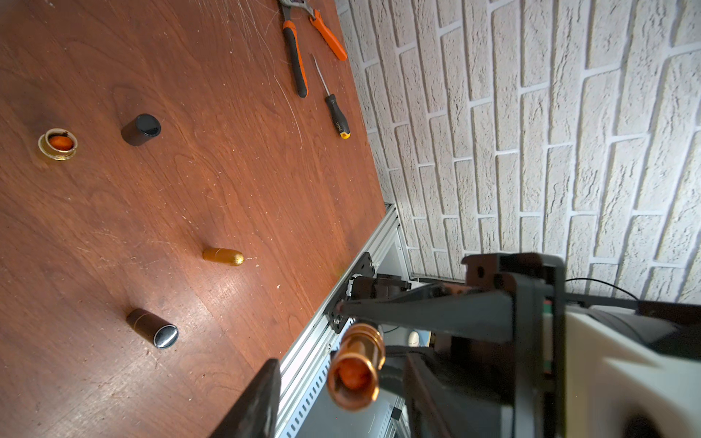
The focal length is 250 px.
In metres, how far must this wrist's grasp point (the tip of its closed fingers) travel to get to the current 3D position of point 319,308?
0.419

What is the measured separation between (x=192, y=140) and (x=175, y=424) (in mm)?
323

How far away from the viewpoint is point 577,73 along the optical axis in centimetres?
43.5

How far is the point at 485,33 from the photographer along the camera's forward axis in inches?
18.46

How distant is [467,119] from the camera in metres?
0.558

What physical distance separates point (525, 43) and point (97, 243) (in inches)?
27.17

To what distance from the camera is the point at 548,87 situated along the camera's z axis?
463mm

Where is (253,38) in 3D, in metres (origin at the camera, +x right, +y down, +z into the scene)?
(-0.138, -0.265, 0.370)

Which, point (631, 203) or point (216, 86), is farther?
point (631, 203)

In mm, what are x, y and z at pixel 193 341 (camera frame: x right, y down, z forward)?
(-190, 137, 309)

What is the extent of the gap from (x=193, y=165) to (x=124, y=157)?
0.066 meters

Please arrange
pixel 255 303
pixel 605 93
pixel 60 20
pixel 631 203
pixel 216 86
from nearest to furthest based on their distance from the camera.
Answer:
pixel 60 20 < pixel 216 86 < pixel 255 303 < pixel 605 93 < pixel 631 203

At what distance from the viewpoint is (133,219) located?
0.853 feet

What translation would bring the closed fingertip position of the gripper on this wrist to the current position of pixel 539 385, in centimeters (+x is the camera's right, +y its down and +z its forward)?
(8.6, 1.6, 1.3)

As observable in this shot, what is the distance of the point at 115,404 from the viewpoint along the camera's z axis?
0.819ft

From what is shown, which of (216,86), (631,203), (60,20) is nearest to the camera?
(60,20)

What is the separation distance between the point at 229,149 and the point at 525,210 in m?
0.646

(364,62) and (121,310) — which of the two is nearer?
(121,310)

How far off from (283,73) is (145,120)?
25.4cm

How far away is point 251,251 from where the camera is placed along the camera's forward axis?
0.373m

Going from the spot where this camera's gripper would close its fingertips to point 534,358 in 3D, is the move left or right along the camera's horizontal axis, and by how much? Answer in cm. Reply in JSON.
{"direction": "right", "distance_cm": 8.5}

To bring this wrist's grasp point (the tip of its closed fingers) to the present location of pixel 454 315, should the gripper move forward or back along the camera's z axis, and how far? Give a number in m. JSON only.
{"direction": "forward", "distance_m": 0.020}

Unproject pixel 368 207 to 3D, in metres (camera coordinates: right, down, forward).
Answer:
(0.062, -0.044, 0.652)

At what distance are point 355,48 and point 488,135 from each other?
14.52 inches

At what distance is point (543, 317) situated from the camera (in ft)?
0.375

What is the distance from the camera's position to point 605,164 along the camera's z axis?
1.558 feet

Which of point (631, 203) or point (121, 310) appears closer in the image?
point (121, 310)
